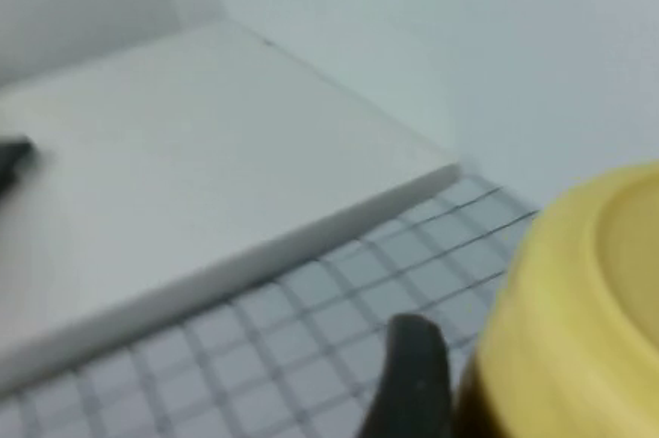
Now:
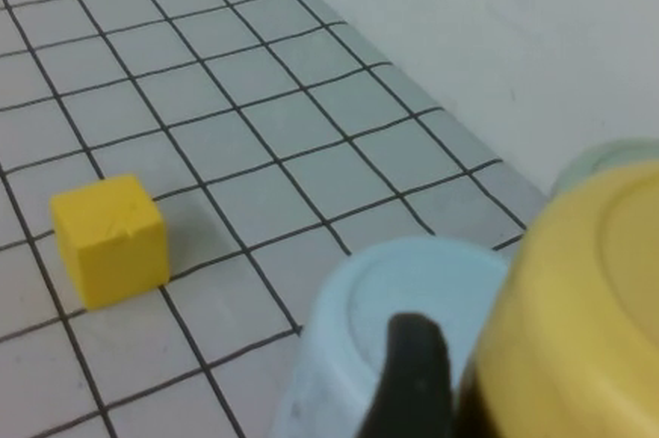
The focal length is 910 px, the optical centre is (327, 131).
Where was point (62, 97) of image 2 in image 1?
hidden
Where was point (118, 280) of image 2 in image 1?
out of view
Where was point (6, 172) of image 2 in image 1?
hidden
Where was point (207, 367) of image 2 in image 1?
out of view
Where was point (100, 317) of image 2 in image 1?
out of view
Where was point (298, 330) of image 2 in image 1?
out of view
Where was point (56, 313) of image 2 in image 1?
out of view
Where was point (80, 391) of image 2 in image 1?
out of view
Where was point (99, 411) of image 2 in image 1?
out of view
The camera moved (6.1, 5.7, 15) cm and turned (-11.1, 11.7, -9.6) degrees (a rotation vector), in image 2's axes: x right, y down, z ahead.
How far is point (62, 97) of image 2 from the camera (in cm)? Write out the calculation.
In image 1: hidden, so can't triangulate
Estimated depth ~ 49.8 cm
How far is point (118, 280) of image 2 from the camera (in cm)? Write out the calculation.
In image 1: out of view, so can't triangulate
Estimated depth ~ 37.5 cm
